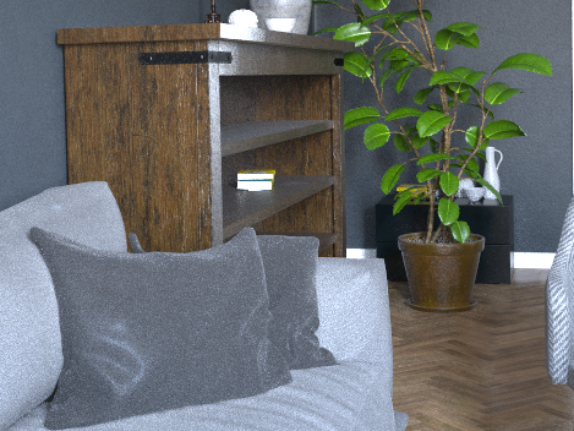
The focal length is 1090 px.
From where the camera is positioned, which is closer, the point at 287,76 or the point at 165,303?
the point at 165,303

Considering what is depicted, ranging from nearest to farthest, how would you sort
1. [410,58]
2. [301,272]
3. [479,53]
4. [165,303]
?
[165,303]
[301,272]
[410,58]
[479,53]

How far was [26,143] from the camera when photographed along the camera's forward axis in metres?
2.70

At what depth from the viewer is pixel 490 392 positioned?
11.7ft

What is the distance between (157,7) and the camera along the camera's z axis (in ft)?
11.8

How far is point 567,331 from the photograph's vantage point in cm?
238

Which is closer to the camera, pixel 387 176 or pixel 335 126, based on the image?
pixel 335 126

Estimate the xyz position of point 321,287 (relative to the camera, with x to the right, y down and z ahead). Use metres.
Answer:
(0.08, 0.16, 2.48)

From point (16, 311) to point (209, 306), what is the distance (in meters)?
0.37

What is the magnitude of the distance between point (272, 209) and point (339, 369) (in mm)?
1264

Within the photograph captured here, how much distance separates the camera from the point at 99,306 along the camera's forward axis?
1950mm

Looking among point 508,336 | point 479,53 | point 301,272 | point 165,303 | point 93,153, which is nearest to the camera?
point 165,303

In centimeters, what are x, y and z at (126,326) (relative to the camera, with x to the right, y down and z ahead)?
(-29, 20, 195)

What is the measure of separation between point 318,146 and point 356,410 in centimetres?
249

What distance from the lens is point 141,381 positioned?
6.34ft

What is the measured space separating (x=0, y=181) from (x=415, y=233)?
2732 mm

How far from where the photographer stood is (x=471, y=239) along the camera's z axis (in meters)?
4.95

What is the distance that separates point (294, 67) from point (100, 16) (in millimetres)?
796

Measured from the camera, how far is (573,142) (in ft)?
18.5

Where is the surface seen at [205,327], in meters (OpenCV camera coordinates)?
(-0.15, 0.21, 2.04)

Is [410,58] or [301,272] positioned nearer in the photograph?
[301,272]

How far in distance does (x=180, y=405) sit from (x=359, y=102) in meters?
4.04

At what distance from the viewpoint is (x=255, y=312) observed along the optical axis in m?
2.15
